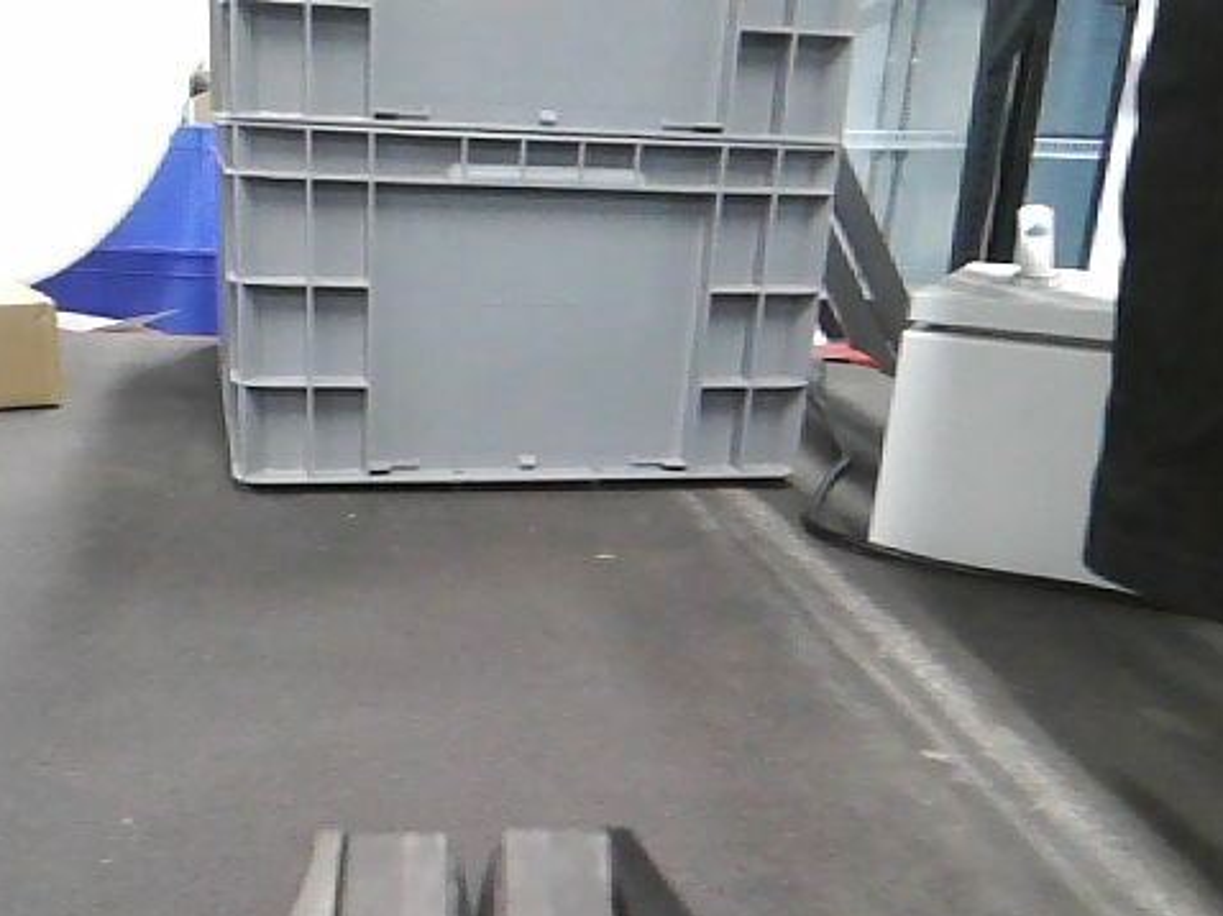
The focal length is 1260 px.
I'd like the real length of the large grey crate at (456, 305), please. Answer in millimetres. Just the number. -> 383
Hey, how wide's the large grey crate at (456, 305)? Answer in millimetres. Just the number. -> 217
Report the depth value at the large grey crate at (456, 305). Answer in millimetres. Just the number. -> 814
